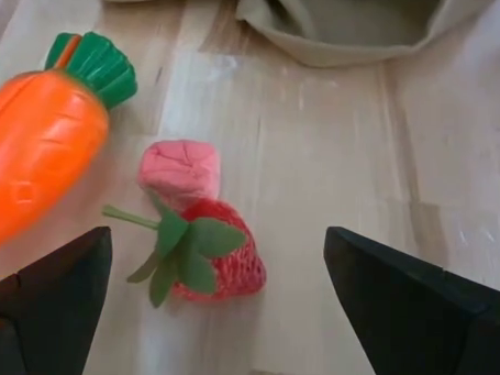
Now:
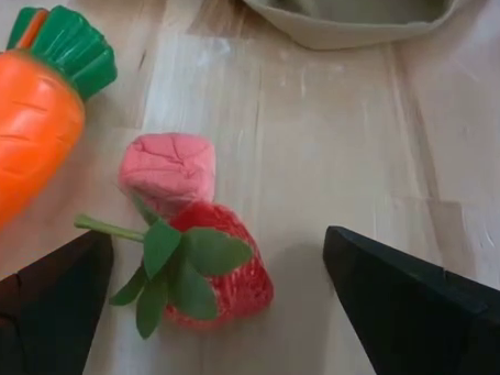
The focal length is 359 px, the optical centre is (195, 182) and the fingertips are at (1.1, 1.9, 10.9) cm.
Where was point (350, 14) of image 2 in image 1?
[344, 36]
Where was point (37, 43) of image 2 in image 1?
[71, 63]
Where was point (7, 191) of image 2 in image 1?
[45, 186]
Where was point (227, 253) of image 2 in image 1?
[226, 239]
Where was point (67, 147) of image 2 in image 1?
[94, 151]
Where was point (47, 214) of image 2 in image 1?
[77, 207]
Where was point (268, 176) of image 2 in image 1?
[267, 179]
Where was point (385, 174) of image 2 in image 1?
[371, 179]
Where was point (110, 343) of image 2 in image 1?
[125, 313]
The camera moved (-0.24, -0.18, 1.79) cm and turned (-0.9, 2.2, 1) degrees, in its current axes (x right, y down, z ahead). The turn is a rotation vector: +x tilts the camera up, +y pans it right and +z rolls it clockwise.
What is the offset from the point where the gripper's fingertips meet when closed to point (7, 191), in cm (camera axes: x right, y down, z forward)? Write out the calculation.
Same point in image 1: (45, 186)
Lens distortion: small
Without the rotation = (45, 186) rotated by (0.9, -2.2, -1) degrees = (29, 183)
Disparity in x = 29 − 7 = 22 px
Pixels from centre = 29 − 195 = -166 px
Depth = (focal length × move right − pixels from centre × move ahead) ÷ disparity = (359 × (-0.24) − (-166) × 1.79) ÷ 22 = (-86.16 − (-297.14)) ÷ 22 = 210.98 ÷ 22 = 9.6 cm
Right of the camera = (x − centre x) × depth ÷ focal length = (7 − 195) × 9.6 ÷ 359 = -5.0 cm
Down from the camera = (y − centre y) × depth ÷ focal length = (191 − 182) × 9.6 ÷ 359 = 0.2 cm
Offset = (right, down, depth) − fingertips = (-5.0, 0.2, 9.6) − (1.1, 1.9, 10.9) = (-6.1, -1.7, -1.3) cm
Would closing now pinch that exact spot? no
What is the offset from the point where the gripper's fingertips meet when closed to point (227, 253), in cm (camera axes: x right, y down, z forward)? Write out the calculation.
Same point in image 1: (226, 239)
Lens distortion: small
Without the rotation = (226, 239) rotated by (0.9, -2.2, -1) degrees = (213, 233)
Disparity in y = 233 − 253 = -20 px
Pixels from centre = 233 − 182 = 51 px
Depth = (focal length × move down − pixels from centre × move ahead) ÷ disparity = (359 × (-0.18) − 51 × 1.79) ÷ (-20) = (-64.62 − 91.29) ÷ (-20) = -155.91 ÷ (-20) = 7.8 cm
Right of the camera = (x − centre x) × depth ÷ focal length = (227 − 195) × 7.8 ÷ 359 = 0.7 cm
Down from the camera = (y − centre y) × depth ÷ focal length = (253 − 182) × 7.8 ÷ 359 = 1.5 cm
Offset = (right, down, depth) − fingertips = (0.7, 1.5, 7.8) − (1.1, 1.9, 10.9) = (-0.4, -0.4, -3.1) cm
Would closing now pinch that exact spot? maybe
